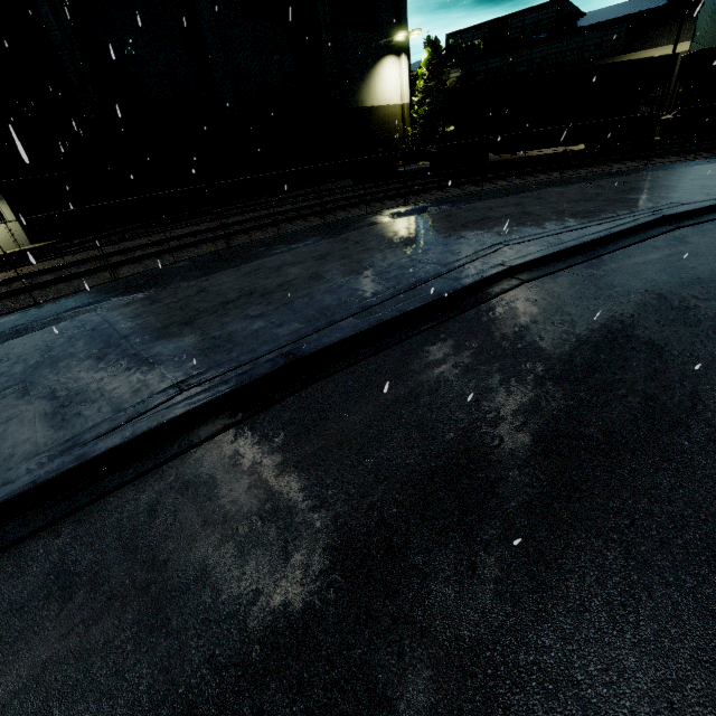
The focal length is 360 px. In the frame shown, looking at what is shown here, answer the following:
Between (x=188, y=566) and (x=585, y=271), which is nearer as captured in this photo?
(x=188, y=566)

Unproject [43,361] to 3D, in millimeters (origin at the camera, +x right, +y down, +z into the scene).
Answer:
(-5605, 70, 6371)

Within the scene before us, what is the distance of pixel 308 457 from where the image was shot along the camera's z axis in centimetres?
400

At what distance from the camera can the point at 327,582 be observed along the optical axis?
2844 mm

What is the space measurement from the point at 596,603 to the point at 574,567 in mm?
247

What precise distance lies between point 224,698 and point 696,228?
1253 cm

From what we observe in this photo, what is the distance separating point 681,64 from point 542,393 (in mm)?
28851

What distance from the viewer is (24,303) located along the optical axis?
980 centimetres

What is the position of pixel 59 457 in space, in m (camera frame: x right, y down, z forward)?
(-3.41, 1.13, 4.10)

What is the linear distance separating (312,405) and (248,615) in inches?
96.9

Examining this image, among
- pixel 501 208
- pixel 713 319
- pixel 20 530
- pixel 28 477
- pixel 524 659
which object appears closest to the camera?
pixel 524 659

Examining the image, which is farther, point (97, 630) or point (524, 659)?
point (97, 630)

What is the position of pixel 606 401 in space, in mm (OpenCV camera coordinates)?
(2895, 501, 4164)

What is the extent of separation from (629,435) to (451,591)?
2.52 metres

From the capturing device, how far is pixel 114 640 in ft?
8.80

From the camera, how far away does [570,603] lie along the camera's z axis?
2.52m

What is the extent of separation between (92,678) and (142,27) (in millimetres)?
28682

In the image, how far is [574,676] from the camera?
220 cm

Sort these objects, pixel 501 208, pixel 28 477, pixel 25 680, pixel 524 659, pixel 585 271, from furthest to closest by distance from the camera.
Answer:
pixel 501 208, pixel 585 271, pixel 28 477, pixel 25 680, pixel 524 659

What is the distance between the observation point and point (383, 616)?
2.59 m

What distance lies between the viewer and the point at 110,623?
9.14 ft

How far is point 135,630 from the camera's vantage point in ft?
8.93

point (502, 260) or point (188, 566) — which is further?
point (502, 260)
